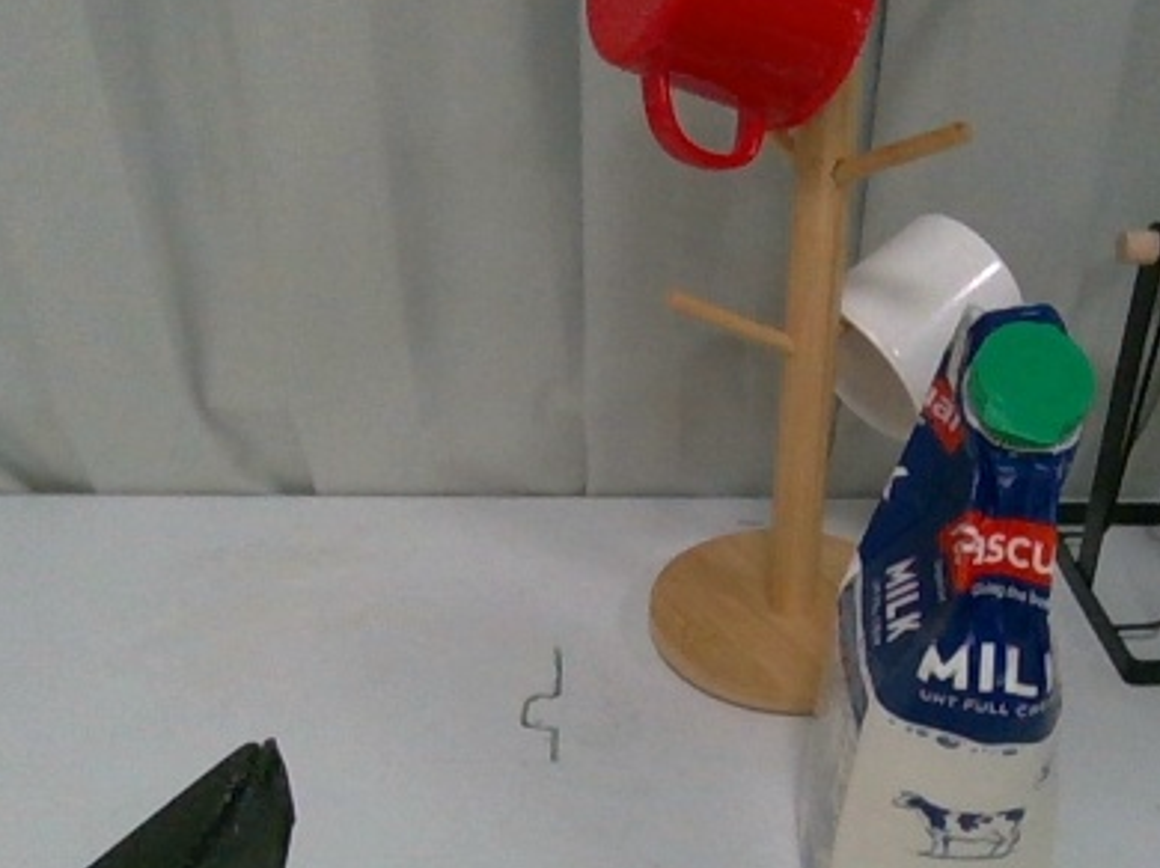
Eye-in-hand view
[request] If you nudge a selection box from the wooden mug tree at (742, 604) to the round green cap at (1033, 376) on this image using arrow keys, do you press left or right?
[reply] Right
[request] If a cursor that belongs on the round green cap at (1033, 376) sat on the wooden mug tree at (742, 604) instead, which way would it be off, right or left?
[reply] Left
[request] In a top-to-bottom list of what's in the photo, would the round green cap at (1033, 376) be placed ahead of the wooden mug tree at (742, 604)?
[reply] Yes
